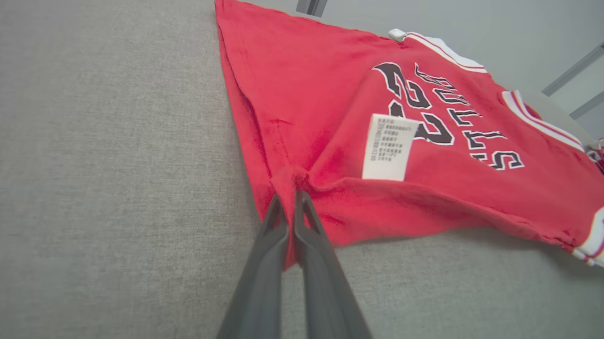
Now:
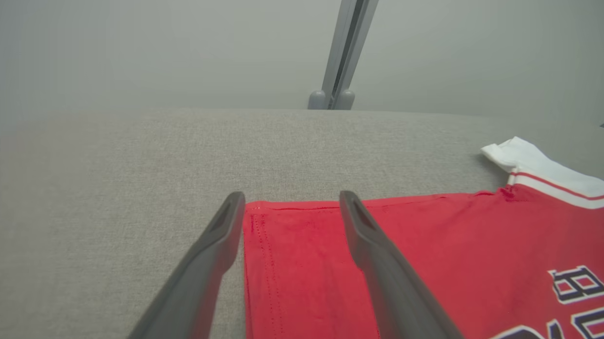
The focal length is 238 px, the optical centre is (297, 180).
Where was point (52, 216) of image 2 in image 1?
[43, 10]
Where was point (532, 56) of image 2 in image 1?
[479, 21]
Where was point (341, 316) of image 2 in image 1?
[296, 95]
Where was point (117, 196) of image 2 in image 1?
[105, 7]
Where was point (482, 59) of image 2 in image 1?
[438, 16]
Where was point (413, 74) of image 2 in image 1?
[378, 20]
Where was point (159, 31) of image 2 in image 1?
out of view
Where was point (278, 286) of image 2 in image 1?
[248, 72]
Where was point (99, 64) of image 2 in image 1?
out of view
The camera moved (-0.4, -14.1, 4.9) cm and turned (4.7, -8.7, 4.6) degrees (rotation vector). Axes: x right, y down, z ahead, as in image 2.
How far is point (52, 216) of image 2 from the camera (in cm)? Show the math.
Same point in image 1: (43, 10)
Lens distortion: too large to triangulate
Estimated depth ≈ 17.6 cm
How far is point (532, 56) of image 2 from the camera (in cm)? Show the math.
Same point in image 1: (479, 21)
Lens distortion: too large to triangulate
Estimated depth ≈ 55.7 cm
